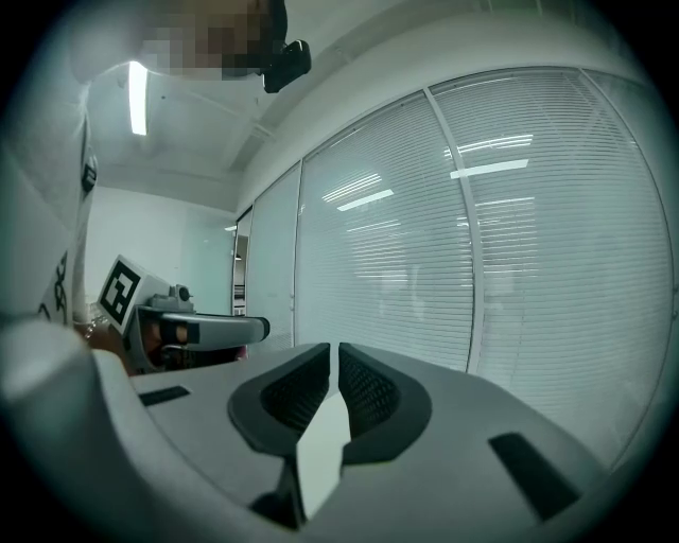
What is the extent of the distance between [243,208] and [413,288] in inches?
99.41

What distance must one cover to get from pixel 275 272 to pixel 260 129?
1.964m

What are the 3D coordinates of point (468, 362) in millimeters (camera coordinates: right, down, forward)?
(463, 334, 440)

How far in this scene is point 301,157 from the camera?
1.165 meters

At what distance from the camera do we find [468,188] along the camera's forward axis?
44.7 centimetres

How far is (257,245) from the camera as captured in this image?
1.590 metres

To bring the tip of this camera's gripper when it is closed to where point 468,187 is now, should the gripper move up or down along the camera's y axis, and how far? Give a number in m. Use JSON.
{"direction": "up", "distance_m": 0.350}

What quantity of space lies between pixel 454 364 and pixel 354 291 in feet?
1.746

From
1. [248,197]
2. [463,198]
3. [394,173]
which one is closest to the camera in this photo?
[463,198]

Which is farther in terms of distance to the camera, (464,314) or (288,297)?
(288,297)

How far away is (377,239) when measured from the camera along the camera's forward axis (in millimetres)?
728

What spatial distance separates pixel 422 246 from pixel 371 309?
1.157 ft

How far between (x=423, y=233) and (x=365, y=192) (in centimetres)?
38.2

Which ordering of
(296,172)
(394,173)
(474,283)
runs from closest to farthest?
(474,283)
(394,173)
(296,172)

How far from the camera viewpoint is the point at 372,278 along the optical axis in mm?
728

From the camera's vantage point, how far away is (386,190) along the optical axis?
0.708 metres

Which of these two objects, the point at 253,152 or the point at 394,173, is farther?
the point at 253,152

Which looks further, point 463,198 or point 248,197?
point 248,197

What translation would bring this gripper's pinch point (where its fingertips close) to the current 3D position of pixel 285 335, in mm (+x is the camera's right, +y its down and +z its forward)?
(-399, 441, 1011)

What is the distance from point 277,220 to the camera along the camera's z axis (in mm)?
1333

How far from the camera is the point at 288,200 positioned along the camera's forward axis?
1251mm

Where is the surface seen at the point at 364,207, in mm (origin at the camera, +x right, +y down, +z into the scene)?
(124, -320, 782)

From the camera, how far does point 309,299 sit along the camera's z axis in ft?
3.245

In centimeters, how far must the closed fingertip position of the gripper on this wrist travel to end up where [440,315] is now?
58.3

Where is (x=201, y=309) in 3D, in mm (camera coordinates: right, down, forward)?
(-2169, 614, 2001)

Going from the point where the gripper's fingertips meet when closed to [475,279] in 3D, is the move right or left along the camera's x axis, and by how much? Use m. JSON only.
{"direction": "right", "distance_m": 0.449}

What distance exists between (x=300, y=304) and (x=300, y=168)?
1078 millimetres
